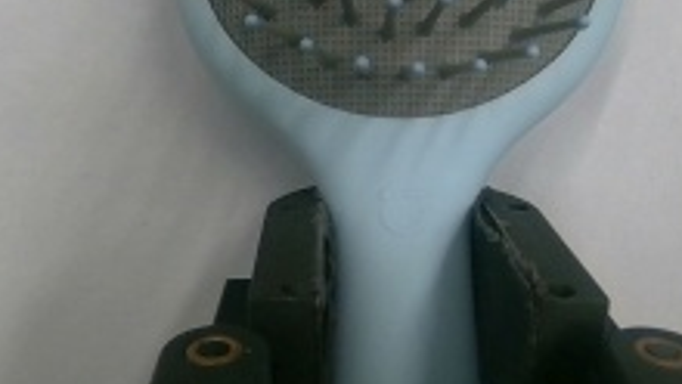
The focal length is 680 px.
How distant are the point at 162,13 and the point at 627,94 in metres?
0.084

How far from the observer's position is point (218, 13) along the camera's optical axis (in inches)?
3.15

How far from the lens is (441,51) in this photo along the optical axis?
0.079 metres

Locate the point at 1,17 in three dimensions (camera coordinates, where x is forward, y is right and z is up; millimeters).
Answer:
(124, -63, 32)

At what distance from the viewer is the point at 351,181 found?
0.080m

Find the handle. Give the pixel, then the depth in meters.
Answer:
[401, 342], 0.078 meters

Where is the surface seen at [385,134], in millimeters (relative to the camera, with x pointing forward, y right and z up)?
(80, 5, 7)

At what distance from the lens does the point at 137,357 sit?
0.112 m

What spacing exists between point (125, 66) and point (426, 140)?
6.7 centimetres

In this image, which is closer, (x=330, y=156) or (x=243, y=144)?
(x=330, y=156)

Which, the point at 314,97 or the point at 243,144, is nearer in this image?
the point at 314,97

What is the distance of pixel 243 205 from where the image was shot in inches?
4.58

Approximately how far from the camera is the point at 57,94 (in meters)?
0.121

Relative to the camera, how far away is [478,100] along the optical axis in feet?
0.262

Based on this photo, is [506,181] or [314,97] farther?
[506,181]

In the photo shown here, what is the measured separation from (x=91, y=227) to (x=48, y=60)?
0.032m

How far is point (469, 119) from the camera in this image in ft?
0.262

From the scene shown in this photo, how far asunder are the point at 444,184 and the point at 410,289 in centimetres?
1.3
